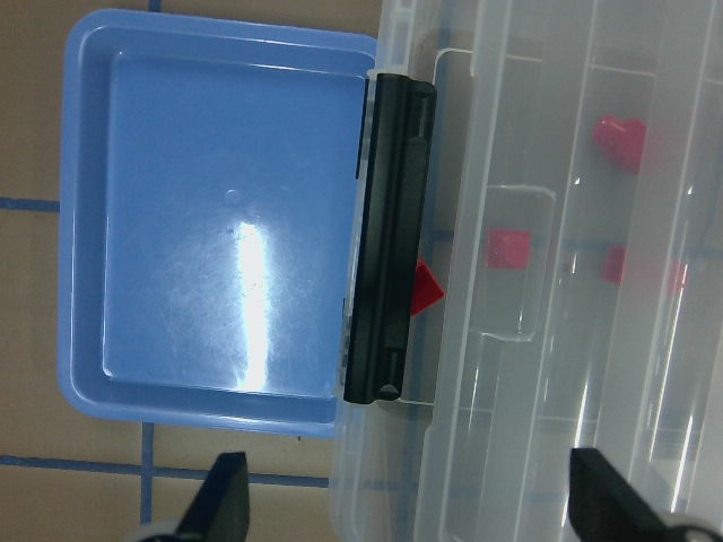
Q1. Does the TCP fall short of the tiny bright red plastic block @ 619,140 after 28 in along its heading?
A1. no

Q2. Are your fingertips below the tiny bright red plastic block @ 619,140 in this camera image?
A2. yes

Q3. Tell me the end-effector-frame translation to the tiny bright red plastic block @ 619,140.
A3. right 19.7 cm, then up 13.6 cm, then forward 29.3 cm

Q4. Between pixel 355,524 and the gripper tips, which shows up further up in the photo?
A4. the gripper tips

